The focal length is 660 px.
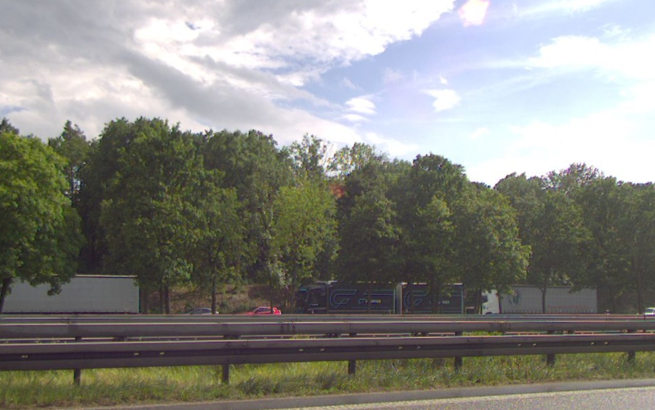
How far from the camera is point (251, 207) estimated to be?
4980cm

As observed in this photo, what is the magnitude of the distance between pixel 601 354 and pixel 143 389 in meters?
8.41

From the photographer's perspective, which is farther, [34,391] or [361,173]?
[361,173]

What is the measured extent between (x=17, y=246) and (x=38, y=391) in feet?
94.8

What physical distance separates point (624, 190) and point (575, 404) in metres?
57.4

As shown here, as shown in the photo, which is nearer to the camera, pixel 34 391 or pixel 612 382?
pixel 34 391

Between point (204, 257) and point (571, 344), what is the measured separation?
35.5 m

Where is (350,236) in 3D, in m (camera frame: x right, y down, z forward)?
(1.53, 2.18, 47.78)

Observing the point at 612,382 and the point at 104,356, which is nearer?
the point at 104,356

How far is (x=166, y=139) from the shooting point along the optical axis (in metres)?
39.6

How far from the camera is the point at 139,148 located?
38914mm

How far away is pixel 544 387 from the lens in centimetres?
937

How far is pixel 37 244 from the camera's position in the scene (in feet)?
112

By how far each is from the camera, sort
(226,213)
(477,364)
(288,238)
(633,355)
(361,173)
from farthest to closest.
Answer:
(361,173), (226,213), (288,238), (633,355), (477,364)

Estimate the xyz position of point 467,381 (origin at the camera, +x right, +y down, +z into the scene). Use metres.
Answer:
(2.05, 2.50, 9.89)

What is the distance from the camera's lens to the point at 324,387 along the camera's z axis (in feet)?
28.8

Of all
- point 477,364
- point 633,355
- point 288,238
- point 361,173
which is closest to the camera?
point 477,364

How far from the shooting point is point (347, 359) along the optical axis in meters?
9.73

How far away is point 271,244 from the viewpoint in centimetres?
4320

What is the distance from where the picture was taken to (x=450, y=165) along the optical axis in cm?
5244

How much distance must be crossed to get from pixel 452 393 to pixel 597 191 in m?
56.5

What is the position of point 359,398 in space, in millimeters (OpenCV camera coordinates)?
(443, 2618, 9244)

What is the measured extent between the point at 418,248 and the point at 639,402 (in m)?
39.9
